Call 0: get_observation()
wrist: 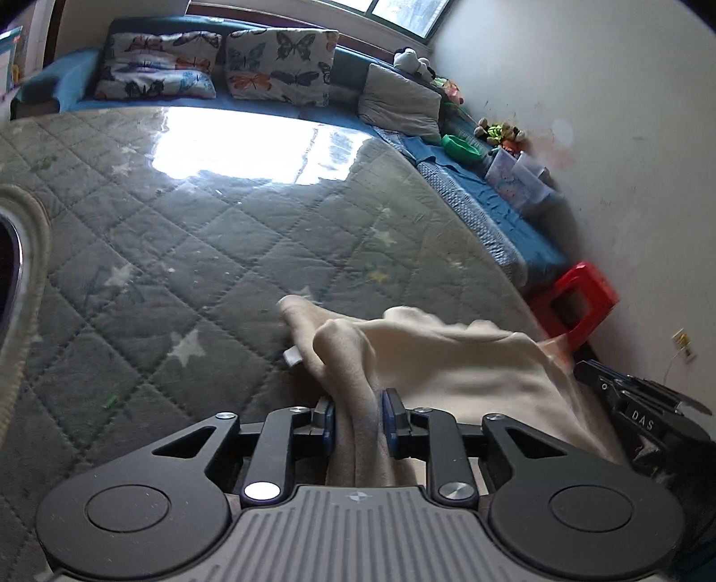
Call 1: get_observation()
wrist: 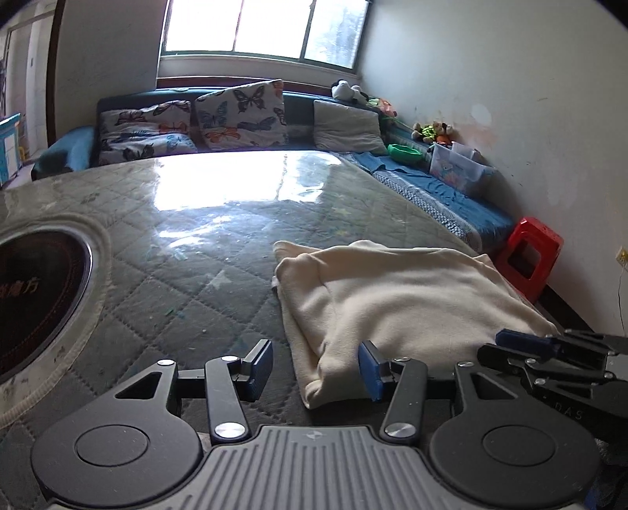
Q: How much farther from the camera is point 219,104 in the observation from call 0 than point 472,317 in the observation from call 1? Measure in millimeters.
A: 951 mm
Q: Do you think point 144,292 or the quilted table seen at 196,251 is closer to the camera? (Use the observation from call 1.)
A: Point 144,292
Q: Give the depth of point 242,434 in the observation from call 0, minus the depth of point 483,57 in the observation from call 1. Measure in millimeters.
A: -1339 mm
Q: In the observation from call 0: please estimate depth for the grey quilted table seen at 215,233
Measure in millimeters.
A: Roughly 234 mm
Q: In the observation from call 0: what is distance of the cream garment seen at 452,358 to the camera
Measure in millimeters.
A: Roughly 205 mm
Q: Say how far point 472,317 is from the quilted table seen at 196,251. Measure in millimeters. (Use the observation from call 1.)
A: Roughly 266 mm
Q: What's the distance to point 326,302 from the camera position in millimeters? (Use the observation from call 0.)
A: Roughly 238 mm
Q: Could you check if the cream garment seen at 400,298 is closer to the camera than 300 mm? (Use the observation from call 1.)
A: Yes
